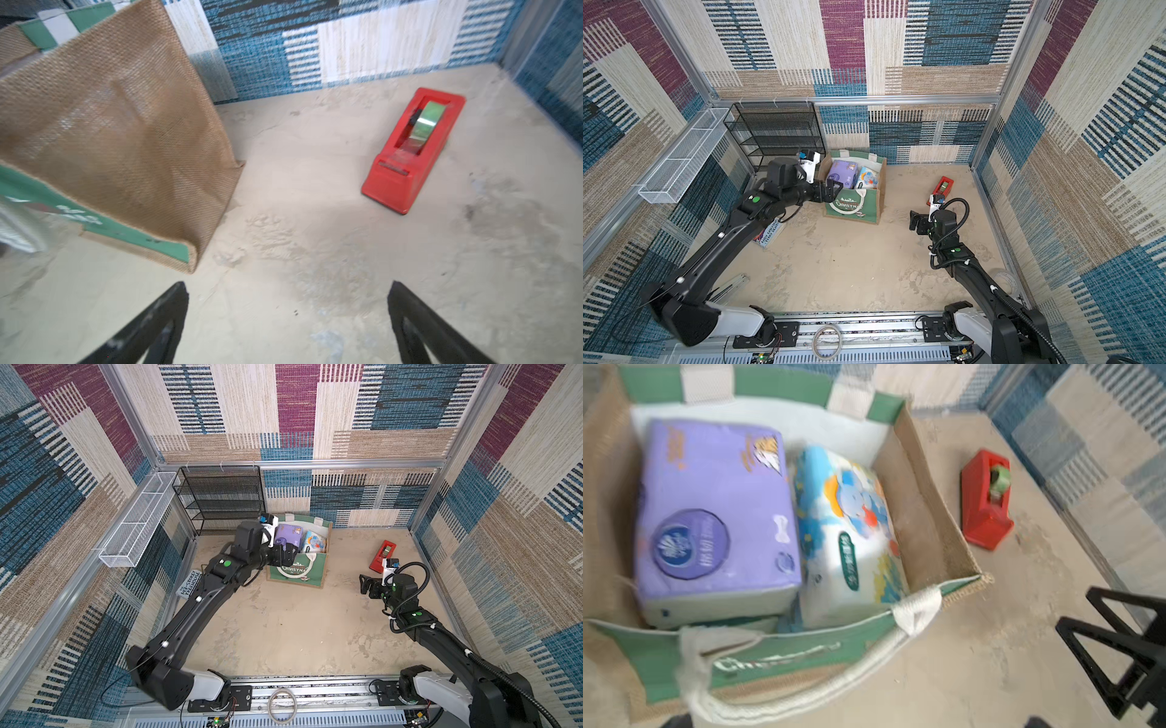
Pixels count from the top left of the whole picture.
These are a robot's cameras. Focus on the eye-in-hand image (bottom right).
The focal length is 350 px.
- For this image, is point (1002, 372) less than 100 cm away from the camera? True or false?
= True
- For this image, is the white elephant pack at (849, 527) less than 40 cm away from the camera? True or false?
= True
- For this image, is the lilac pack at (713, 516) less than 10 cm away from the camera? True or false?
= False
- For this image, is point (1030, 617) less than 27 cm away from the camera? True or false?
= False
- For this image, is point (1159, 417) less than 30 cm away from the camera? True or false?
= False
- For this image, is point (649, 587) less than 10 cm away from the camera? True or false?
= False
